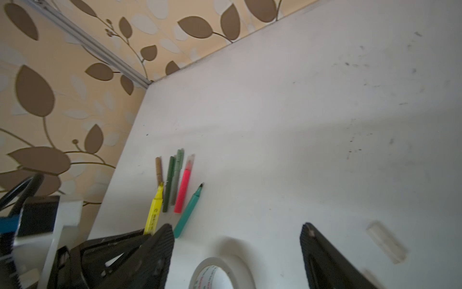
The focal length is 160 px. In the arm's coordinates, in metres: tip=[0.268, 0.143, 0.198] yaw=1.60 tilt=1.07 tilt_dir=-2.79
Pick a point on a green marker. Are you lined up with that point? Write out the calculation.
Green marker: at (178, 228)
Spot straight below the gripper: (300, 235)
Offset right in the image ≈ -0.247 m
Offset up in the image ≈ 0.017 m
Image right, in the arm's axes = (cos(yaw), sin(yaw)) = (cos(1.60), sin(1.60)) = (-0.029, 1.000)
Image up, in the arm's axes = (-sin(yaw), cos(yaw)) = (-1.000, -0.029)
Move = offset right × image right + offset up × image up = -0.247 × (-0.029, 1.000) + 0.017 × (-1.000, -0.029) = (-0.010, -0.247) m
Goal = tip + move = (0.268, 0.143) + (-0.010, -0.247) = (0.258, -0.104) m
Distance to move = √((-0.010)² + (-0.247)²) = 0.247 m
Lined up (within 0.02 m)? 0.247 ≥ 0.02, so no
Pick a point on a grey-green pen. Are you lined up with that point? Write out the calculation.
Grey-green pen: at (178, 161)
Spot straight below the gripper: (300, 235)
Offset right in the image ≈ -0.280 m
Offset up in the image ≈ 0.166 m
Image right, in the arm's axes = (cos(yaw), sin(yaw)) = (cos(1.60), sin(1.60)) = (-0.029, 1.000)
Image up, in the arm's axes = (-sin(yaw), cos(yaw)) = (-1.000, -0.029)
Move = offset right × image right + offset up × image up = -0.280 × (-0.029, 1.000) + 0.166 × (-1.000, -0.029) = (-0.158, -0.285) m
Goal = tip + move = (0.268, 0.143) + (-0.158, -0.285) = (0.110, -0.142) m
Distance to move = √((-0.158)² + (-0.285)²) = 0.326 m
Lined up (within 0.02 m)? 0.326 ≥ 0.02, so no
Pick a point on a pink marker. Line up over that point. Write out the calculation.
Pink marker: at (183, 188)
Spot straight below the gripper: (300, 235)
Offset right in the image ≈ -0.248 m
Offset up in the image ≈ 0.096 m
Image right, in the arm's axes = (cos(yaw), sin(yaw)) = (cos(1.60), sin(1.60)) = (-0.029, 1.000)
Image up, in the arm's axes = (-sin(yaw), cos(yaw)) = (-1.000, -0.029)
Move = offset right × image right + offset up × image up = -0.248 × (-0.029, 1.000) + 0.096 × (-1.000, -0.029) = (-0.089, -0.251) m
Goal = tip + move = (0.268, 0.143) + (-0.089, -0.251) = (0.179, -0.108) m
Distance to move = √((-0.089)² + (-0.251)²) = 0.266 m
Lined up to begin with (within 0.02 m)? 0.266 ≥ 0.02, so no
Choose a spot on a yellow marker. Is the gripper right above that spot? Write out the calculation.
Yellow marker: at (156, 205)
Spot straight below the gripper: (300, 235)
Offset right in the image ≈ -0.192 m
Offset up in the image ≈ 0.042 m
Image right, in the arm's axes = (cos(yaw), sin(yaw)) = (cos(1.60), sin(1.60)) = (-0.029, 1.000)
Image up, in the arm's axes = (-sin(yaw), cos(yaw)) = (-1.000, -0.029)
Move = offset right × image right + offset up × image up = -0.192 × (-0.029, 1.000) + 0.042 × (-1.000, -0.029) = (-0.036, -0.193) m
Goal = tip + move = (0.268, 0.143) + (-0.036, -0.193) = (0.232, -0.050) m
Distance to move = √((-0.036)² + (-0.193)²) = 0.196 m
Lined up (within 0.02 m)? 0.196 ≥ 0.02, so no
